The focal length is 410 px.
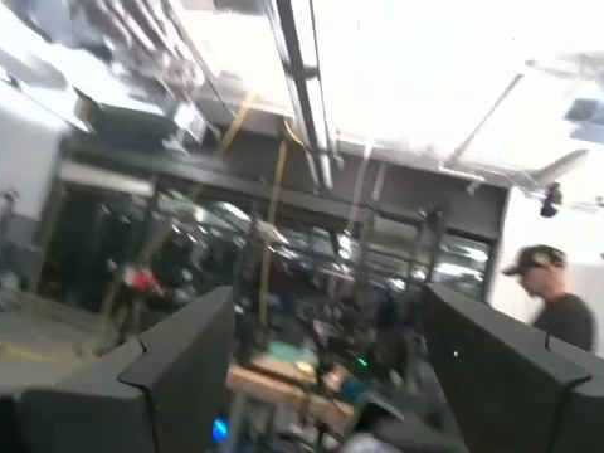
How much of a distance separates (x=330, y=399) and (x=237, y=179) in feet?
12.425

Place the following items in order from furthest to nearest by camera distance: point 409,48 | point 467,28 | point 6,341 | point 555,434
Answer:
point 6,341 → point 409,48 → point 467,28 → point 555,434

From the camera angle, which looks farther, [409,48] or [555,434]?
[409,48]

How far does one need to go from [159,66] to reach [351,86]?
188.1cm

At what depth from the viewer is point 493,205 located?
187.80 inches

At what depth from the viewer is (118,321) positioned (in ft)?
16.755

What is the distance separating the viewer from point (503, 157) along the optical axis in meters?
4.147

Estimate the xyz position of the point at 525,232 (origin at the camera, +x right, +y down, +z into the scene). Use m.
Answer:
(2.357, 0.060, 4.314)

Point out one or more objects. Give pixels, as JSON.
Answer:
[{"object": "person", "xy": [551, 308]}]

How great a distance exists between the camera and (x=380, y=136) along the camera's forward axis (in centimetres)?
432.6

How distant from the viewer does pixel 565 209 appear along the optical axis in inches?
164.53

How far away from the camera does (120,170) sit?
532.1 centimetres

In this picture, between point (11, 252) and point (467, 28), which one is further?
point (11, 252)

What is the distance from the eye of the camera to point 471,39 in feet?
8.733

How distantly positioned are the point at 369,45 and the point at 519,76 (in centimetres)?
107.6

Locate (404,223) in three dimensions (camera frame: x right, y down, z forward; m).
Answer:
(1.223, -0.037, 4.896)

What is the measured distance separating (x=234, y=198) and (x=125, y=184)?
1486 millimetres

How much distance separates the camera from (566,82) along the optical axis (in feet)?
9.192
